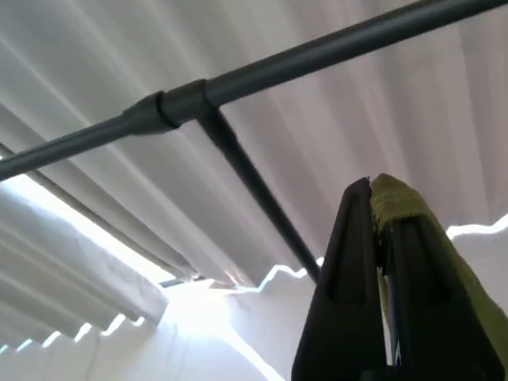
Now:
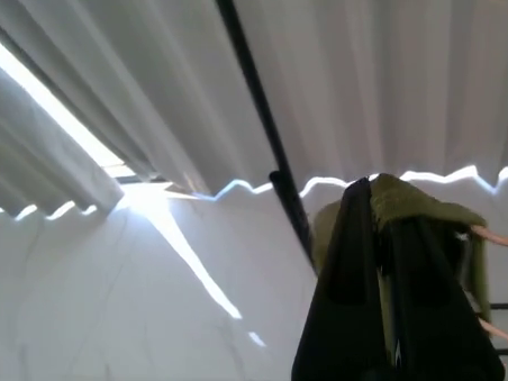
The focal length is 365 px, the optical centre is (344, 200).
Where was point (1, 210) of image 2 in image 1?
[59, 334]
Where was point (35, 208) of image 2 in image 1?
[90, 326]
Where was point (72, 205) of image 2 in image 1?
[123, 318]
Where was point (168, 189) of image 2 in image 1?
[211, 286]
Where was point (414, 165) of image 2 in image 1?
[456, 219]
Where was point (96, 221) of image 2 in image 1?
[147, 332]
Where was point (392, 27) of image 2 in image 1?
[407, 97]
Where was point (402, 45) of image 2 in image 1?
[421, 111]
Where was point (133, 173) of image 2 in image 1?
[175, 277]
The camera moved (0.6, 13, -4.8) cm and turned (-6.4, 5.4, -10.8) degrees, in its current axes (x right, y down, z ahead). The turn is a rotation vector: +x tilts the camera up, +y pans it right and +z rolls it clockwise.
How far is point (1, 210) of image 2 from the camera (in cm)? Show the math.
Match in image 1: (59, 334)
Lens distortion: too large to triangulate
Depth by eye ≈ 179.3 cm
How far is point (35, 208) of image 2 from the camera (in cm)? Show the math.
Match in image 1: (90, 326)
Lens distortion: too large to triangulate
Depth by eye ≈ 176.4 cm
